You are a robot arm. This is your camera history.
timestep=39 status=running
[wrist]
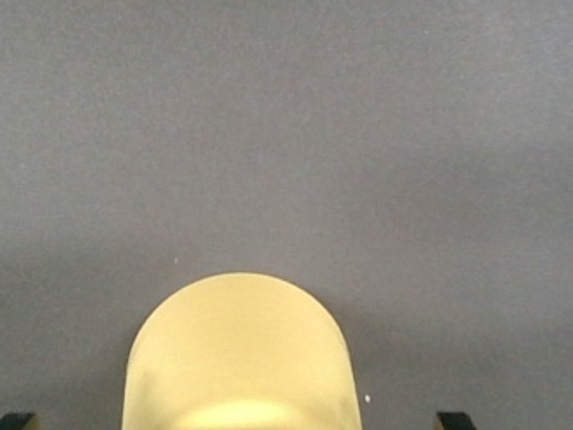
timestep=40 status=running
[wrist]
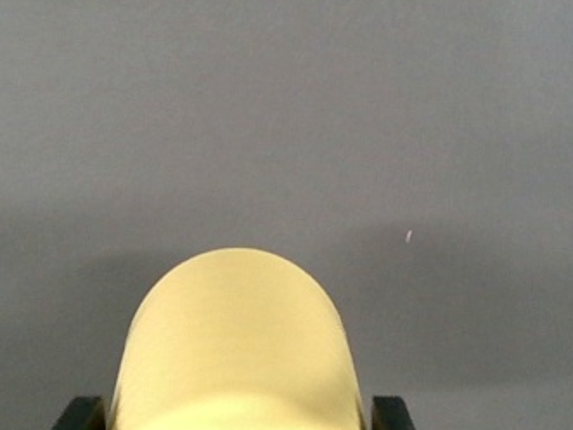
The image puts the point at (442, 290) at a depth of 32.2 centimetres.
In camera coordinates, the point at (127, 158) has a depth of 30.2 centimetres.
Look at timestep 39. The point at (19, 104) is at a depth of 20.6 centimetres.
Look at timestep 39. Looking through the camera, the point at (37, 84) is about 20.5 centimetres away.
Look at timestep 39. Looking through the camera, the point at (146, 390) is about 17.3 centimetres away.
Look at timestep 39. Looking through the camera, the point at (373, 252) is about 22.6 centimetres away.
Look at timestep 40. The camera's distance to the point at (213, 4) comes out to 28.7 centimetres.
